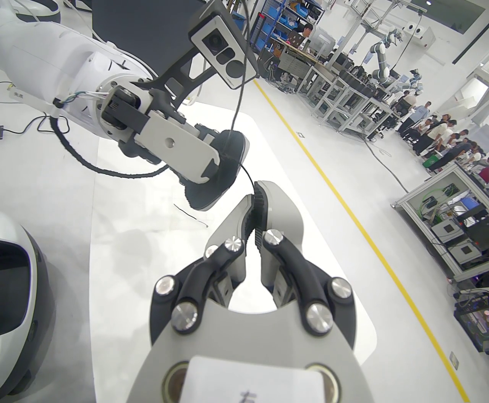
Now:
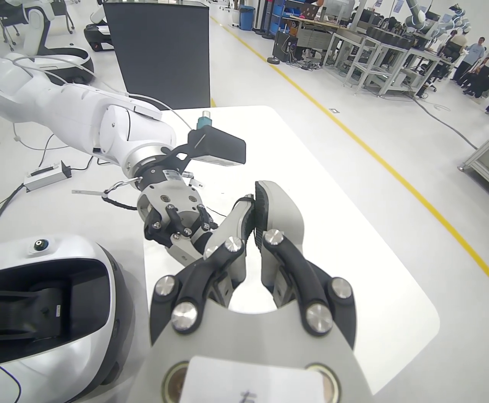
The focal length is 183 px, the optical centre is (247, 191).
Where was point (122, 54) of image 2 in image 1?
[101, 17]
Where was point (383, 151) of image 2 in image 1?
[334, 180]
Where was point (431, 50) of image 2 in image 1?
[386, 103]
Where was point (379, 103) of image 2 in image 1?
[337, 138]
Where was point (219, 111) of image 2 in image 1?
[199, 105]
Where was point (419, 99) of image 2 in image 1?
[369, 141]
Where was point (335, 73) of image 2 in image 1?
[306, 102]
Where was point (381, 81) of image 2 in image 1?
[342, 119]
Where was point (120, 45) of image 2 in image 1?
[101, 6]
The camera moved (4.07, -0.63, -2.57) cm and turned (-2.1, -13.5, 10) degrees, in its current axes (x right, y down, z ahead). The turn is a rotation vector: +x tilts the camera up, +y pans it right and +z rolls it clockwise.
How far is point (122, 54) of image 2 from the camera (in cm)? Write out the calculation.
Same point in image 1: (101, 17)
Lens distortion: too large to triangulate
Estimated depth ≈ 133.8 cm
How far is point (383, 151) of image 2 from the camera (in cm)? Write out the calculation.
Same point in image 1: (334, 180)
Lens distortion: small
With the camera's turn undone = (334, 180) rotated by (2.1, 13.5, -10) degrees = (391, 149)
Shift in x = 391 - 383 = 8 px, too small to triangulate
Estimated depth ≈ 221.0 cm
